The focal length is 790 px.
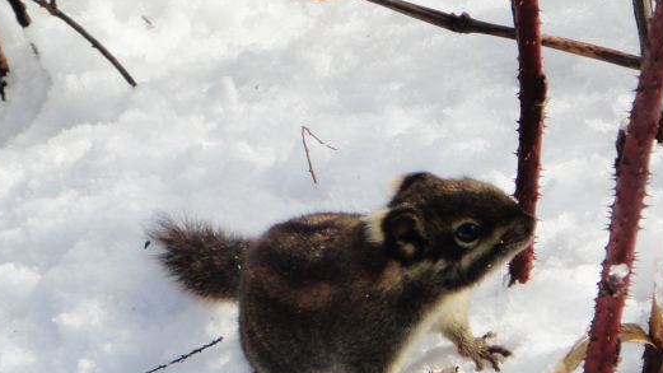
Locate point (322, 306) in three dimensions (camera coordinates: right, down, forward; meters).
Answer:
(-0.03, 0.38, 2.52)

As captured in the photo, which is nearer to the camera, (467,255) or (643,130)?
(643,130)

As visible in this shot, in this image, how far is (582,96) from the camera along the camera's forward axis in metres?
3.28

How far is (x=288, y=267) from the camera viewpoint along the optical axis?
8.39ft

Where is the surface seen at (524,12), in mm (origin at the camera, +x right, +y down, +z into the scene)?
(505, -454, 2152)

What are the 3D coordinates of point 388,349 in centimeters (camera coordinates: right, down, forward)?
(17, 49, 238)

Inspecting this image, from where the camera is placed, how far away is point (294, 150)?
334 centimetres

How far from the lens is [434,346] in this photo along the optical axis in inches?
107

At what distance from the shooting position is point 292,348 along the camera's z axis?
2.50 meters

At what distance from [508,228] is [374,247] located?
0.40 metres

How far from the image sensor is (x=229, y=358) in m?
2.73

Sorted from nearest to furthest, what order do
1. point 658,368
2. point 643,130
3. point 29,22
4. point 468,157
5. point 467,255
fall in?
1. point 643,130
2. point 658,368
3. point 467,255
4. point 468,157
5. point 29,22

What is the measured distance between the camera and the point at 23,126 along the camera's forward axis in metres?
3.74

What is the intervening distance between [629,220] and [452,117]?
1.78m

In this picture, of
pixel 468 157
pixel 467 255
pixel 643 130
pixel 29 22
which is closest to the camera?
pixel 643 130

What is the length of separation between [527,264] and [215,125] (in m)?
1.59

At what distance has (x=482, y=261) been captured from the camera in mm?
2404

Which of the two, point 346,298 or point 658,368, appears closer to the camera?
point 658,368

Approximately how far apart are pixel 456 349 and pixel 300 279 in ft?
1.86

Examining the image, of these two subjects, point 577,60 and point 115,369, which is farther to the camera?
point 577,60

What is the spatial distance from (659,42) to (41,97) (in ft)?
10.2

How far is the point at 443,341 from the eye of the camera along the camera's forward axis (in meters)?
2.73

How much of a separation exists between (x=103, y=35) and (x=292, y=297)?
6.83 ft
